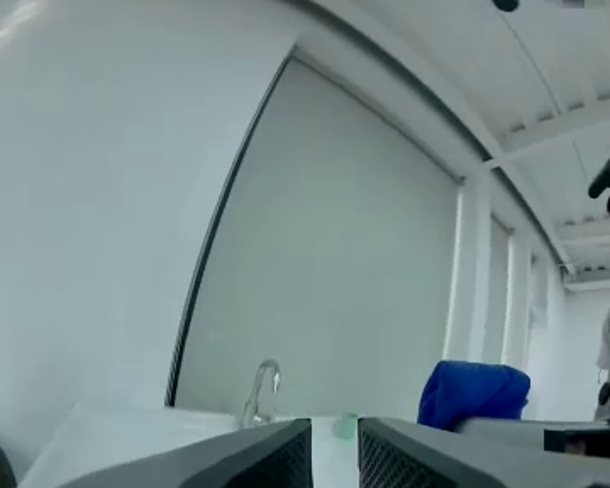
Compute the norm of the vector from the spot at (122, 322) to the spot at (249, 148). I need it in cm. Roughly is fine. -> approx. 88 cm
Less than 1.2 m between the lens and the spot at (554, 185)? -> no
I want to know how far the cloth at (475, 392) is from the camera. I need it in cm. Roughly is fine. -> approx. 13 cm
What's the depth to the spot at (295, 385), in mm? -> approx. 997 mm
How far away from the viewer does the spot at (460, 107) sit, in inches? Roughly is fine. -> approx. 58 in
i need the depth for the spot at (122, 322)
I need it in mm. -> approx. 667 mm
